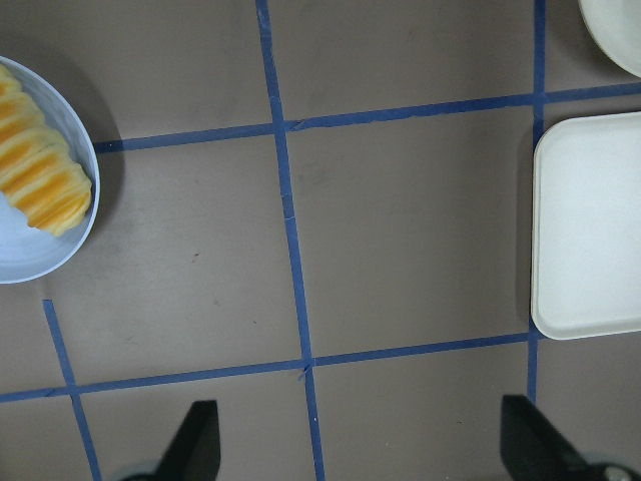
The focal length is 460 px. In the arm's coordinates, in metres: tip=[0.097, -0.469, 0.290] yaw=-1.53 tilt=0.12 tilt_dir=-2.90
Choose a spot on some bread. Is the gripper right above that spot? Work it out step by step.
Bread: at (43, 182)
Going straight down, the gripper lands at: (328, 237)
Error right in the picture ≈ -0.235 m
Error up in the picture ≈ 0.062 m
Picture right, in the arm's axes = (cos(yaw), sin(yaw)) = (cos(-1.53), sin(-1.53)) = (0.041, -0.999)
Picture up, in the arm's axes = (-sin(yaw), cos(yaw)) = (0.999, 0.041)
Move = error right × picture right + error up × picture up = -0.235 × (0.041, -0.999) + 0.062 × (0.999, 0.041) = (0.052, 0.237) m
New position = tip + move = (0.097, -0.469) + (0.052, 0.237) = (0.149, -0.232) m
Distance to move = √(0.052² + 0.237²) = 0.243 m
Lined up (within 0.02 m)? 0.243 ≥ 0.02, so no
